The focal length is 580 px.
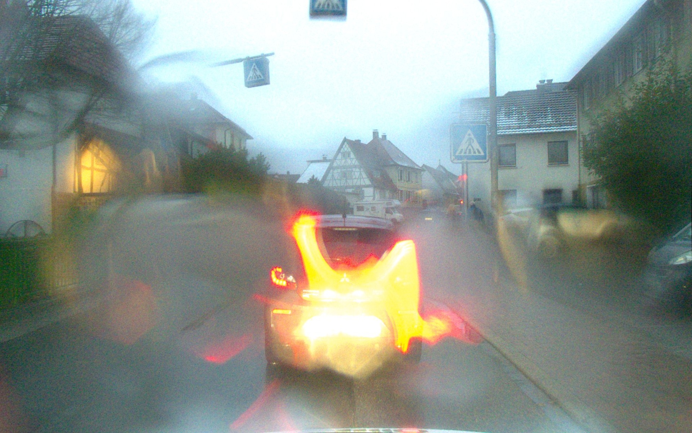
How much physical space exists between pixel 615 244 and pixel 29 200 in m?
21.9

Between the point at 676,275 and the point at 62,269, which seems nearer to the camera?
the point at 676,275

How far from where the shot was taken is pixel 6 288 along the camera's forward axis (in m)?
8.68

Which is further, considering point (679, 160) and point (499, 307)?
point (679, 160)

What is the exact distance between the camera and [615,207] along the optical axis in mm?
14899

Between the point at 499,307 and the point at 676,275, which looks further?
the point at 499,307

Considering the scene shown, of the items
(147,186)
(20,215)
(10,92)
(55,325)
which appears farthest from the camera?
(20,215)

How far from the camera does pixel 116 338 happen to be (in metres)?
7.12

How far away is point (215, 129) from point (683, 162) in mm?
47016

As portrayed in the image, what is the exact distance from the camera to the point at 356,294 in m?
5.49

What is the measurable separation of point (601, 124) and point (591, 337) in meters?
9.97

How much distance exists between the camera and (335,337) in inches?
212

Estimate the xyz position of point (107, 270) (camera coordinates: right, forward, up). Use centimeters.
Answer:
(-499, 1190, -113)

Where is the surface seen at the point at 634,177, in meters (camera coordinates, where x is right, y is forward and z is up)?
(7.13, 14.70, 0.86)

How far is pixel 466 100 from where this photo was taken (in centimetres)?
4135

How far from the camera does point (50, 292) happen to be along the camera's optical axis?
32.7 feet

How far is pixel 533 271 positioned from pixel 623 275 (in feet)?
6.77

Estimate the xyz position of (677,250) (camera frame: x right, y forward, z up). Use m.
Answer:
(4.37, 7.81, -0.47)

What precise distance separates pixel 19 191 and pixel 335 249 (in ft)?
74.5

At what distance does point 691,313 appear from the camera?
7836 millimetres

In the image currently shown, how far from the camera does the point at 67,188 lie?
24174mm

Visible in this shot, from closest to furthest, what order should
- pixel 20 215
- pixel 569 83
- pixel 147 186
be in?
pixel 147 186 < pixel 20 215 < pixel 569 83

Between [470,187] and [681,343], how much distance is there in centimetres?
3141
